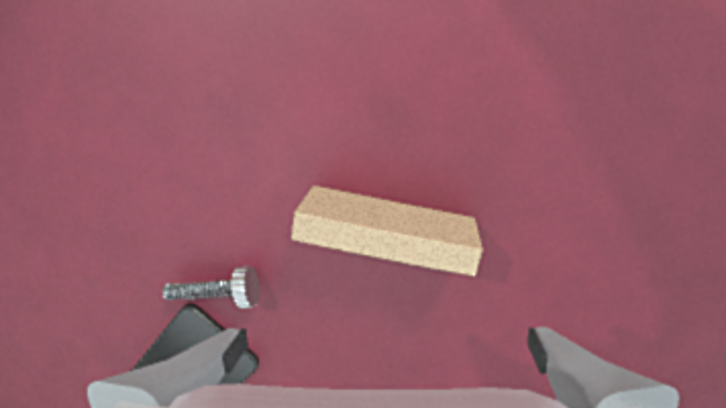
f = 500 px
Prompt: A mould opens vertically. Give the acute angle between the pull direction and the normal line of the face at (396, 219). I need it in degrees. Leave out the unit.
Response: 90

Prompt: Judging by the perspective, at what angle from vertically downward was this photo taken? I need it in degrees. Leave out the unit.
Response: 20

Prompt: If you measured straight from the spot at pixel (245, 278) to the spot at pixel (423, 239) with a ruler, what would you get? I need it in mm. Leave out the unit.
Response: 130

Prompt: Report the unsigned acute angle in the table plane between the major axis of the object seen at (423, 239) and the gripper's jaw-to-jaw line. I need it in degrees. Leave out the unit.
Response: 13

